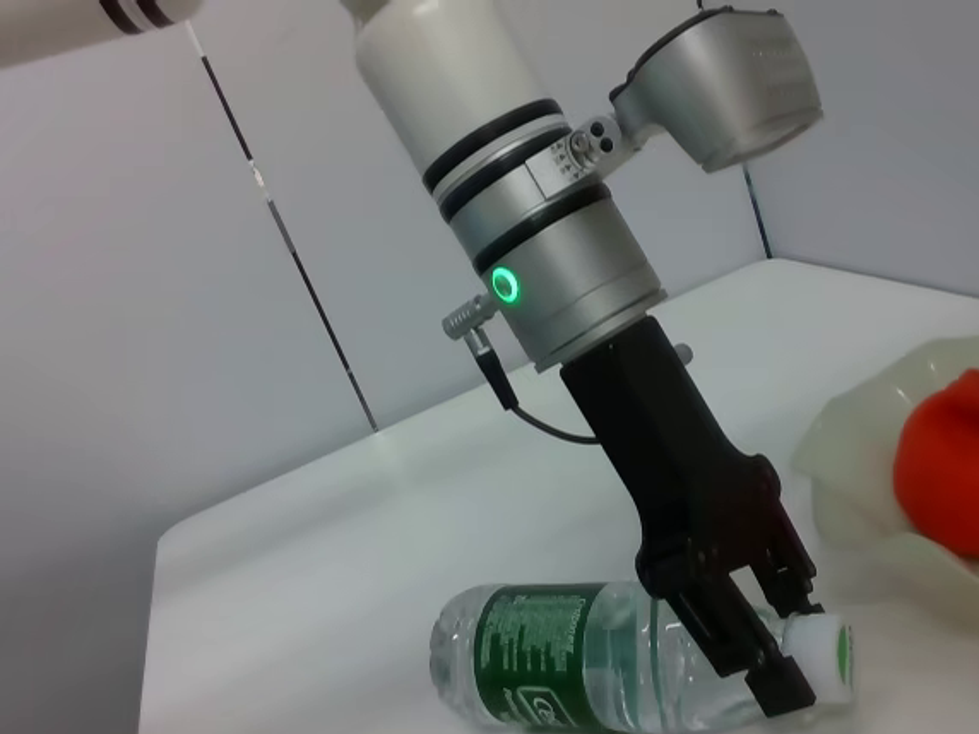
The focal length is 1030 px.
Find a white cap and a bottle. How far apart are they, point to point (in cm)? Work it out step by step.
White cap: pixel (815, 640), depth ≈ 37.5 cm
Bottle: pixel (565, 657), depth ≈ 40.9 cm
Difference across the image ≈ 9.1 cm
Depth difference = 40.9 - 37.5 = 3.4 cm
Total distance = √(difference across the image² + depth difference²) = √(9.1² + 3.4²) = 9.7 cm
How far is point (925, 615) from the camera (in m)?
0.439
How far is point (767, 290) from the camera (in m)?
0.903
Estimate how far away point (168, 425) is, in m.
0.873
